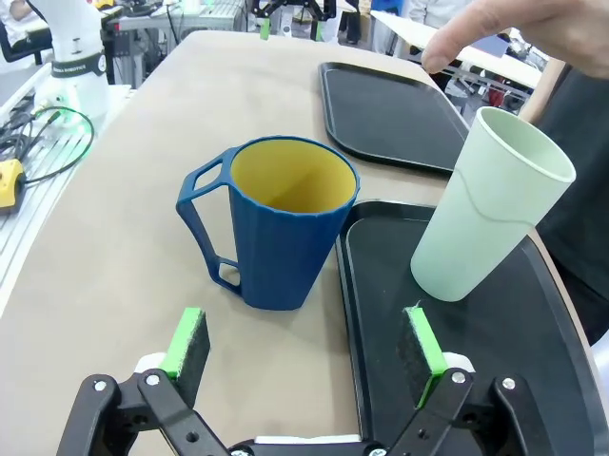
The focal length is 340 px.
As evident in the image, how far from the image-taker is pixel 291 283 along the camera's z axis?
0.23 metres

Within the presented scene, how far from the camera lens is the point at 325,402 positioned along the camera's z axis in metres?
0.22

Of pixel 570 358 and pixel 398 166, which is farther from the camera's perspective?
pixel 398 166

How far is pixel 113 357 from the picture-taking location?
0.21 meters

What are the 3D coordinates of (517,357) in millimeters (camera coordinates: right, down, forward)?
(200, 115, 267)

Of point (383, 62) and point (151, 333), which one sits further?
point (383, 62)

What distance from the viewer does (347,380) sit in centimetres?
23.5

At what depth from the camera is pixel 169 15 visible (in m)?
1.33

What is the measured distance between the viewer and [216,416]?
0.20 meters

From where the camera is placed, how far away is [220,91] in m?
0.50

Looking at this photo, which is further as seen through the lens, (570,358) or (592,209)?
(592,209)

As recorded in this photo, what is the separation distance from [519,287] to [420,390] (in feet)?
1.00

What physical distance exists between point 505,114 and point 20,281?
43.8cm

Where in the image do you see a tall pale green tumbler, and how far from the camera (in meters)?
(487, 203), 0.213 meters

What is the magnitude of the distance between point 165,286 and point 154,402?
200 millimetres

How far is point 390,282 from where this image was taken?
0.987 ft

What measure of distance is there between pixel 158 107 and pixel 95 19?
326 mm

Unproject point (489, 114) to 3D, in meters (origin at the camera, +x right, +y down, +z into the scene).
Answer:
(0.142, -0.094, 0.228)
